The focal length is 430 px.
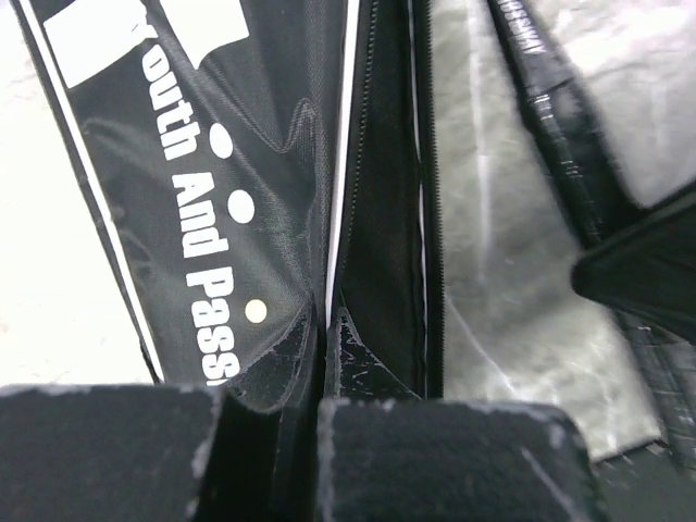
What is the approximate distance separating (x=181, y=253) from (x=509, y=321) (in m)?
0.153

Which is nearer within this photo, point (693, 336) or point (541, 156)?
point (693, 336)

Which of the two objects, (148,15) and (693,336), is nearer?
(693,336)

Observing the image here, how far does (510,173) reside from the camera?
0.188 meters

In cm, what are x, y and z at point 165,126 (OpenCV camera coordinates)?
(-7.9, -6.0, 18.5)

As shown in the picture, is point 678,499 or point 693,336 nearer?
point 693,336

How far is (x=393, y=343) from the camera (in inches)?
7.45

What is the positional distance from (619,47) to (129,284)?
0.238 metres

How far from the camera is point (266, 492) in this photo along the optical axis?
0.056 metres

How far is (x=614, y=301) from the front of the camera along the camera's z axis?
150 mm

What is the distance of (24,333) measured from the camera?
21.6cm

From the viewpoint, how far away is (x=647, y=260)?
13.5cm

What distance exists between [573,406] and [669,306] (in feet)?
0.278

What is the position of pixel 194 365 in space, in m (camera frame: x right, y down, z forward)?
(-0.070, 0.047, 0.194)

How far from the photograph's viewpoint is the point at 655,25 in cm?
17.5

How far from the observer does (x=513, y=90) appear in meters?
0.182

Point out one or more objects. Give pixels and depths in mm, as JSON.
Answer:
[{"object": "cover", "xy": [250, 218], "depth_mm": 186}]

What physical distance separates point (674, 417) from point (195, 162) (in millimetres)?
246
